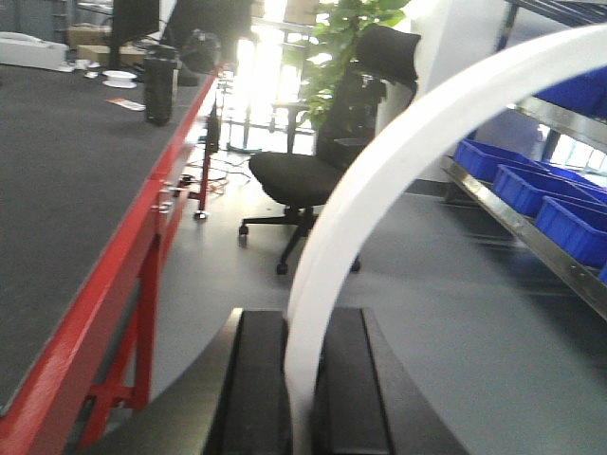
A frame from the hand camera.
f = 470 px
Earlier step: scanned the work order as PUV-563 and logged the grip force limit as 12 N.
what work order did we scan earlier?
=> The work order scanned was PUV-563.
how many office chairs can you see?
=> There is one office chair in view.
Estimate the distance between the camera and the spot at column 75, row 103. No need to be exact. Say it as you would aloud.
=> one hundred thirty centimetres
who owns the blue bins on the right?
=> Can't tell from the photo who owns the blue bins.
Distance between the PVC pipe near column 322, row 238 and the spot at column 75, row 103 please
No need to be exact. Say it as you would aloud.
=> one hundred thirty-eight centimetres
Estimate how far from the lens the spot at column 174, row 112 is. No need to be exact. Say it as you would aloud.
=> one hundred thirty-nine centimetres
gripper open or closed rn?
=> It's partly open, with a gap between the two black fingers.
